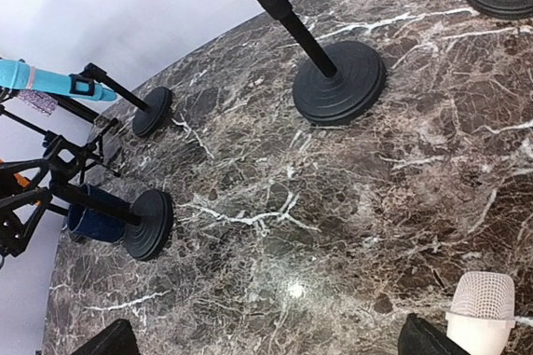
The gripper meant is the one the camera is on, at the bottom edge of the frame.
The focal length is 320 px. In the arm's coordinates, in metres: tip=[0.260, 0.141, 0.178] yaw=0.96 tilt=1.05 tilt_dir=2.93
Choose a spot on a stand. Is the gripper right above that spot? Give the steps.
Stand: at (339, 83)
Going straight down, the gripper lands at: (393, 328)
Error right in the picture ≈ -0.011 m
Error up in the picture ≈ 0.240 m
Picture right, in the arm's axes = (cos(yaw), sin(yaw)) = (cos(0.96), sin(0.96)) = (0.574, 0.819)
Picture up, in the arm's axes = (-sin(yaw), cos(yaw)) = (-0.819, 0.574)
Move = error right × picture right + error up × picture up = -0.011 × (0.574, 0.819) + 0.240 × (-0.819, 0.574) = (-0.203, 0.129) m
New position = tip + move = (0.260, 0.141) + (-0.203, 0.129) = (0.057, 0.270) m
Distance to move = √((-0.203)² + 0.129²) = 0.241 m
Lined up (within 0.02 m)? 0.241 ≥ 0.02, so no
